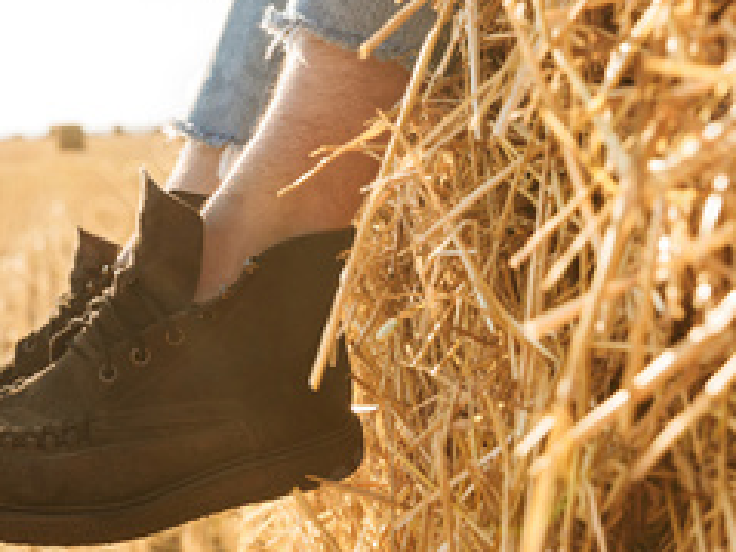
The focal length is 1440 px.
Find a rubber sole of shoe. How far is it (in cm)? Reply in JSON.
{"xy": [121, 513], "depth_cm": 80.1}
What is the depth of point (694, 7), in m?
0.58
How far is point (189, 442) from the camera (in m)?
0.81
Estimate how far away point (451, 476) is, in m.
0.76
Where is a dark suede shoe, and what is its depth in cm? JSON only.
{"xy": [140, 408], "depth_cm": 81.8}
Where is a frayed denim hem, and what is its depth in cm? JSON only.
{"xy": [331, 38], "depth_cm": 77.0}
